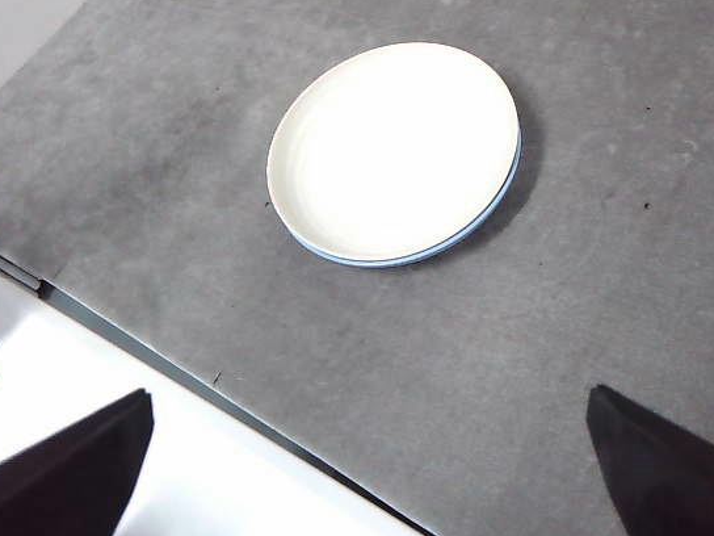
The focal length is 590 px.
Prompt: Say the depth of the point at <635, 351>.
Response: about 0.356 m

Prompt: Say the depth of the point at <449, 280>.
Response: about 0.420 m

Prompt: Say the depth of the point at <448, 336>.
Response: about 0.399 m

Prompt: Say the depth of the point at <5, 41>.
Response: about 1.312 m

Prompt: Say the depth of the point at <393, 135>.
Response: about 0.493 m

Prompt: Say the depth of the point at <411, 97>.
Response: about 0.502 m

